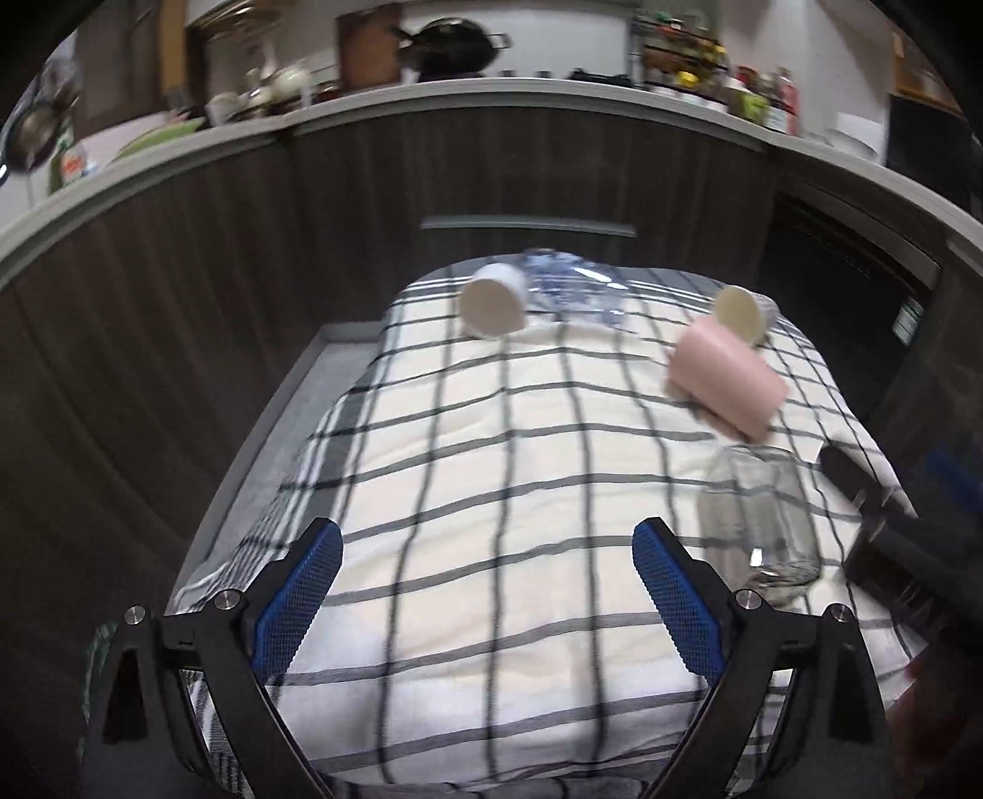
Can I get the width of the white cup at column 493, row 298? No need to be exact. Say it as you would aloud. seven centimetres
depth from camera for the pink tumbler at column 711, row 364
No need to be exact. Say it as you would aloud. twenty-seven centimetres
